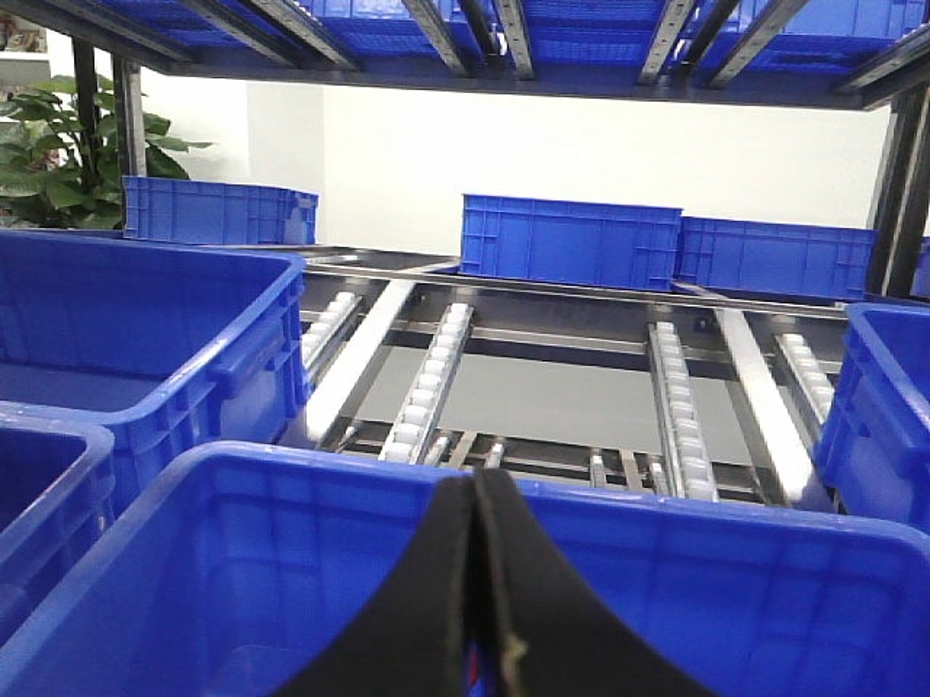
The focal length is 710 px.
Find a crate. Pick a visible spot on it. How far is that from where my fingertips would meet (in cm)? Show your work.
Where the fingertips would meet: pixel (479, 528), depth: about 11.7 cm
Crate: pixel (608, 246), depth: about 142.3 cm
Forward = object depth - fingertip depth = 142.3 - 11.7 = 130.6 cm
Right of the fingertips: about 29.0 cm
Down from the fingertips: about -20.3 cm
Total distance = sqrt(forward^2 + right^2 + down^2) = sqrt(130.6^2 + 29.0^2 + (-20.3)^2) = 135.3 cm
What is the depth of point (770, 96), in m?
1.900
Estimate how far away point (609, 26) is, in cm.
158.0
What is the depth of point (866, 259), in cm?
164.9
